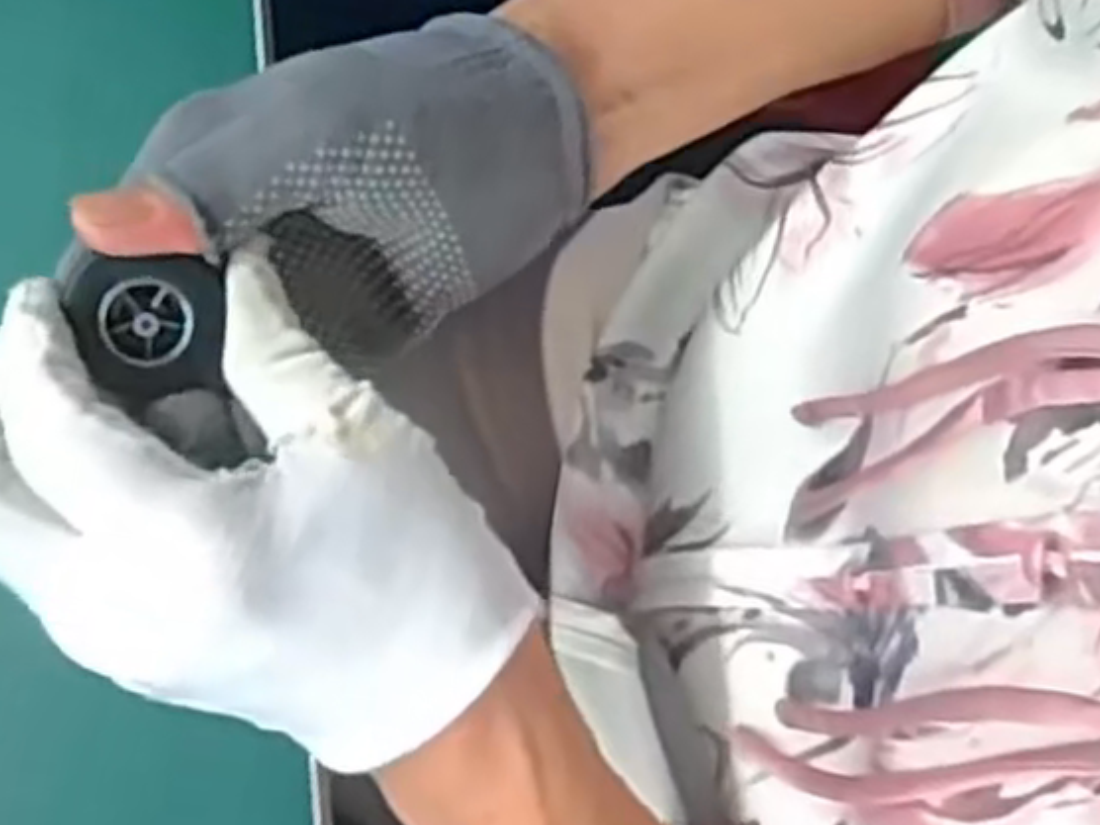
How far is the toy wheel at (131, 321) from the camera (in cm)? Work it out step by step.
Edge pixels: (59, 303), (225, 303)
Actual size ≈ 3.9 cm
Size in the image = 225 - 59 = 166 px
Focal length ≈ 1370 px
Distance from the camera = focal length * actual size / size in the image = 1370 * 3.9 / 166 = 32.2 cm
